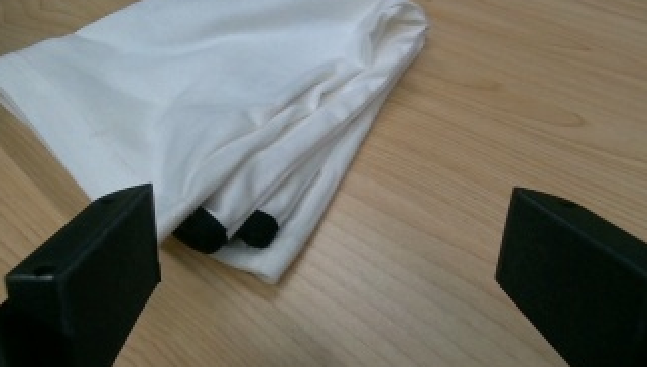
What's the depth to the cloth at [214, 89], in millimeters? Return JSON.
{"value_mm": 204}

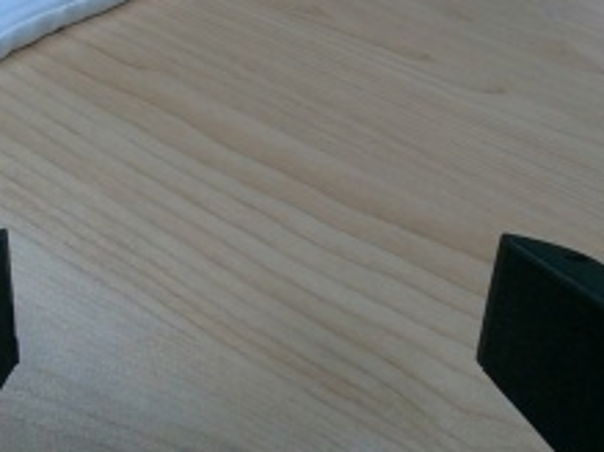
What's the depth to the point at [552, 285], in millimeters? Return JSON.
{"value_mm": 90}

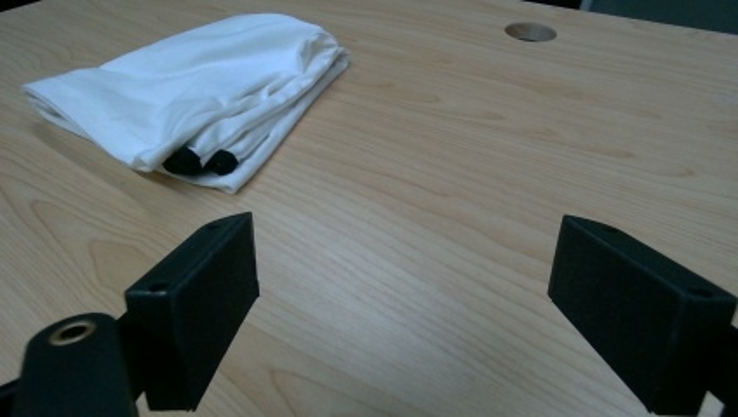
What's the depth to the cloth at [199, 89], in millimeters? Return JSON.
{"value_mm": 272}

